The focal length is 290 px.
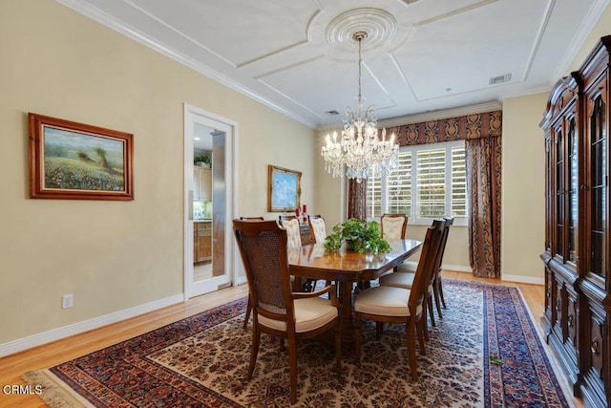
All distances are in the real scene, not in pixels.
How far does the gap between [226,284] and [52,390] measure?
8.23 feet

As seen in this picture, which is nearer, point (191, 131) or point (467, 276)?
point (191, 131)

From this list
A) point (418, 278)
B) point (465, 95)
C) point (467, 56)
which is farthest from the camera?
point (465, 95)

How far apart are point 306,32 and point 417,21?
111 centimetres

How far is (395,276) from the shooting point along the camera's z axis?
294 centimetres

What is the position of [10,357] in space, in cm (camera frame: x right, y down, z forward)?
(-224, 117, 220)

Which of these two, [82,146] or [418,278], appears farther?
[82,146]

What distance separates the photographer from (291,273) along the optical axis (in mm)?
2111

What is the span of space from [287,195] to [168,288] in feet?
9.19

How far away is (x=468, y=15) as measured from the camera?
276 centimetres

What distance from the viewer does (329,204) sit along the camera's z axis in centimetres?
652

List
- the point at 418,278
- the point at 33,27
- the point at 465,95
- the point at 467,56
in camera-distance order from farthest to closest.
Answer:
the point at 465,95
the point at 467,56
the point at 33,27
the point at 418,278

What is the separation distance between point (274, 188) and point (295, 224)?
6.03 feet

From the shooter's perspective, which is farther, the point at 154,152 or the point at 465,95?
the point at 465,95

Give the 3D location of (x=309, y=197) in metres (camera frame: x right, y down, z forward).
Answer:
(0.10, -0.15, 6.42)

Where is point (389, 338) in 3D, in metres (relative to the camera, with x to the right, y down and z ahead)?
(0.75, 1.19, 2.56)

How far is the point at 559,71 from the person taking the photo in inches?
150

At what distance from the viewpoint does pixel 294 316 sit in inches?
70.9

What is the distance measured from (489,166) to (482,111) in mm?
997

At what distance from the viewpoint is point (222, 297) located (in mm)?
3766

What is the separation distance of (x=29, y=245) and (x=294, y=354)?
232 centimetres

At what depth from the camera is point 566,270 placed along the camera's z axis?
2098 mm

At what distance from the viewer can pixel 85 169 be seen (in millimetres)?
2686
